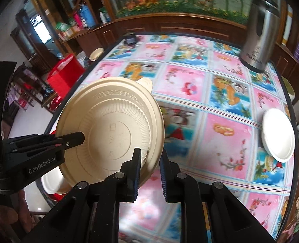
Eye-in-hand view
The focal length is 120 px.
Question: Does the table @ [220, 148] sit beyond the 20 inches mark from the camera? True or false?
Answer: false

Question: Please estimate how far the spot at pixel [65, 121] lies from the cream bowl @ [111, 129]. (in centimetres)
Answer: 7.0 centimetres

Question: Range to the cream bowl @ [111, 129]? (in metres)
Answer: 0.164 metres

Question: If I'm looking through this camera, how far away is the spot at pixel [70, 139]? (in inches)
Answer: 5.3 inches

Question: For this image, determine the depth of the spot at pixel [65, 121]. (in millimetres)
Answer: 145 millimetres

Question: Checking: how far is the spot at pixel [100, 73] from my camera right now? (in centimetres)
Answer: 42.3 centimetres

